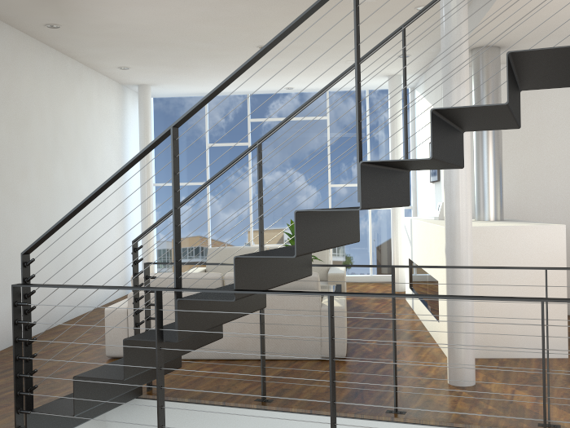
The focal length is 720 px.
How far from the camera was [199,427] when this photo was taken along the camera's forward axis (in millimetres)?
3790

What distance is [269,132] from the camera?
140 inches

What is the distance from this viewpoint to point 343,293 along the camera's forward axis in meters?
2.49

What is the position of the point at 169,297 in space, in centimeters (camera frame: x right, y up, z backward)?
(-76, -55, -475)

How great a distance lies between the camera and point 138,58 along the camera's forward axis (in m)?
6.73

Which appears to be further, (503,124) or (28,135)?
(28,135)

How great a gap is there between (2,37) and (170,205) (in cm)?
425

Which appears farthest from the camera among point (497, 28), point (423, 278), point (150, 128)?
point (150, 128)

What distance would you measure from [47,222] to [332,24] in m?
2.86

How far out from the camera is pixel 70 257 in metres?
6.54

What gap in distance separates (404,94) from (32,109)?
3568 mm

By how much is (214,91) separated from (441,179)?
178 inches

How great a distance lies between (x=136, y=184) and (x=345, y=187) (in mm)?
2605

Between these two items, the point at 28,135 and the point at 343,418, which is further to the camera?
the point at 28,135

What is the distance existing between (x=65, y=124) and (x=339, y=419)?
4130 mm

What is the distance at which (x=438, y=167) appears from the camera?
3.10 m

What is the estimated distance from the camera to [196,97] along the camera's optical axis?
9248 millimetres

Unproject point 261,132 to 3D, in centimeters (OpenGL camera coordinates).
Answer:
(-30, 104, -920)

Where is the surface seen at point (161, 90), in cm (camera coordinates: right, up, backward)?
(-149, 149, -866)

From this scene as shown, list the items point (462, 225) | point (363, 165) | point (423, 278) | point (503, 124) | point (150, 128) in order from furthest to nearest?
point (150, 128) > point (423, 278) > point (462, 225) > point (503, 124) > point (363, 165)

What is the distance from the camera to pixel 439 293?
16.4 feet

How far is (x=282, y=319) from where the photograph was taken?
4.69m

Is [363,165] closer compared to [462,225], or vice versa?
[363,165]
